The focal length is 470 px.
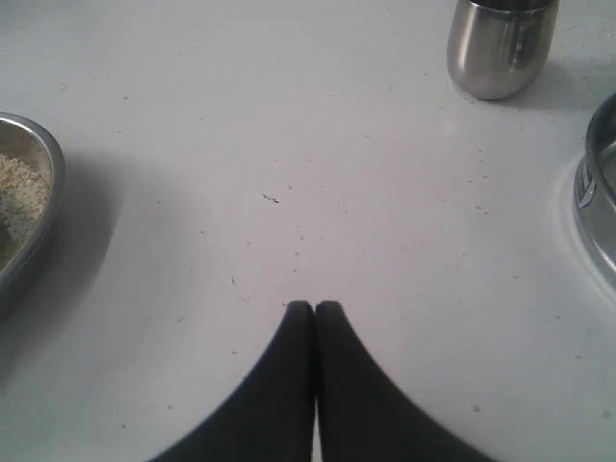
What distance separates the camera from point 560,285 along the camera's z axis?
262 mm

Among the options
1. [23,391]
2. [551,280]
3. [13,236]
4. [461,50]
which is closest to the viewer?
[23,391]

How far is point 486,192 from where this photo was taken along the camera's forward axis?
0.315m

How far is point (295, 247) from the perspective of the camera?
0.965ft

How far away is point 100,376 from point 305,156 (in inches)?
7.75

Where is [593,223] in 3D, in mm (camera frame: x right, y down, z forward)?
(158, 8, 263)

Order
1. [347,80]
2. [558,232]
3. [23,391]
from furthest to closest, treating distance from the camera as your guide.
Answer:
[347,80] → [558,232] → [23,391]

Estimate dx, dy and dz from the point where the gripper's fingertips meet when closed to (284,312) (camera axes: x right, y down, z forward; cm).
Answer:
(-1.4, 2.5, 14.3)

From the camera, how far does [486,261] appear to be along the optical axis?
27.7 centimetres

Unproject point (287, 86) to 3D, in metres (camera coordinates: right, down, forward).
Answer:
(-0.017, -0.110, 0.423)

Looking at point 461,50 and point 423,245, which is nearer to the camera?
point 423,245

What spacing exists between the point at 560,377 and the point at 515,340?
0.082 ft

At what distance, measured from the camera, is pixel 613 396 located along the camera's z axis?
0.720 ft

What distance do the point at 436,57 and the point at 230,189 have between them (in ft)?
0.779

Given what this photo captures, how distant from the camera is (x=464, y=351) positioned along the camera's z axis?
0.239m

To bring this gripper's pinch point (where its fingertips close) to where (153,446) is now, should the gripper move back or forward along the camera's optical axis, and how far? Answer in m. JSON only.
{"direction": "forward", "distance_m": 0.099}

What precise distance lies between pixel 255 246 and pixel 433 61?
0.257 meters

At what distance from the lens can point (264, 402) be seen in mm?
74

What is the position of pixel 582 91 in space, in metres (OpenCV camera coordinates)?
(0.222, -0.095, 0.385)

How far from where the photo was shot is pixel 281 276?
0.279m

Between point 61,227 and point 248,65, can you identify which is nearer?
point 61,227

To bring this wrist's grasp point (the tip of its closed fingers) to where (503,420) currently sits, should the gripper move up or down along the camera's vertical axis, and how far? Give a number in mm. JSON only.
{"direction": "down", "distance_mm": 63}

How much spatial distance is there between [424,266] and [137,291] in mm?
169

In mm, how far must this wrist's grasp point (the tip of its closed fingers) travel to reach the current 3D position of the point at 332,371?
36

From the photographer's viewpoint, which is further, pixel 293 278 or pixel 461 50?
pixel 461 50

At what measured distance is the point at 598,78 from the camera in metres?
0.396

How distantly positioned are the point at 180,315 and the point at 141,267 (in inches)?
1.84
